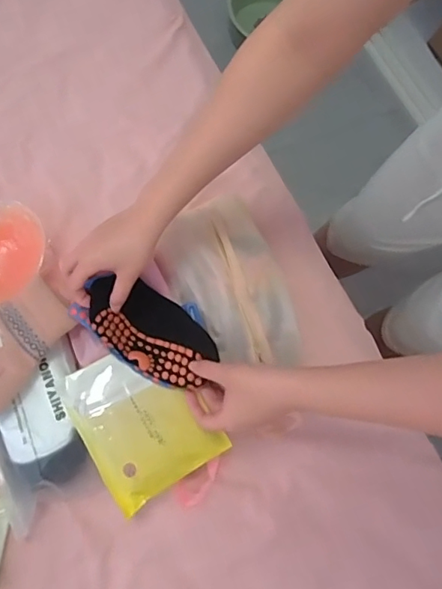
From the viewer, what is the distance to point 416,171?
0.63m

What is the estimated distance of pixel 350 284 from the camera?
1.01 metres

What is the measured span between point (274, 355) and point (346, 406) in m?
0.16

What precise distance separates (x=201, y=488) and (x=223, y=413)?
0.14 meters

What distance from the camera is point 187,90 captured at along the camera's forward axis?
69.1 cm

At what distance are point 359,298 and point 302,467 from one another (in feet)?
1.54

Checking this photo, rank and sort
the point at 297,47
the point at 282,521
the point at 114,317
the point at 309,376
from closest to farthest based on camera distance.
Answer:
1. the point at 297,47
2. the point at 309,376
3. the point at 114,317
4. the point at 282,521

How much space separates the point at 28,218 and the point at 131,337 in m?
0.21

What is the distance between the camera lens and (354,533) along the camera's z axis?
2.037ft

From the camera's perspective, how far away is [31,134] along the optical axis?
63.6 cm

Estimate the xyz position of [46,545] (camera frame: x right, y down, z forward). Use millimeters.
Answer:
(-192, 259, 553)

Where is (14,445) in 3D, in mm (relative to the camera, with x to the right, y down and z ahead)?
(-223, 156, 524)

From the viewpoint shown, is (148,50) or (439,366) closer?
(439,366)

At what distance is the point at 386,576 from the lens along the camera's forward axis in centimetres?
62.2

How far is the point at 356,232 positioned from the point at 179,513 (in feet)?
1.50

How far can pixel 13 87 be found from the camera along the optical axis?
0.65 meters

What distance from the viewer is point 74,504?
1.859ft

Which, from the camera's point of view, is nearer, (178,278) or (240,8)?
(178,278)

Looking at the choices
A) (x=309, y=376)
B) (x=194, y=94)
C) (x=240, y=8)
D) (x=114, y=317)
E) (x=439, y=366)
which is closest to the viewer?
(x=439, y=366)

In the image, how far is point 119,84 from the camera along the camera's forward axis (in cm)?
68.0

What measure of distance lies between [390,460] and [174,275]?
0.32 meters

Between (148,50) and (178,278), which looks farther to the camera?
(148,50)

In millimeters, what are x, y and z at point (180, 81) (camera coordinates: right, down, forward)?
(-62, -334, 695)
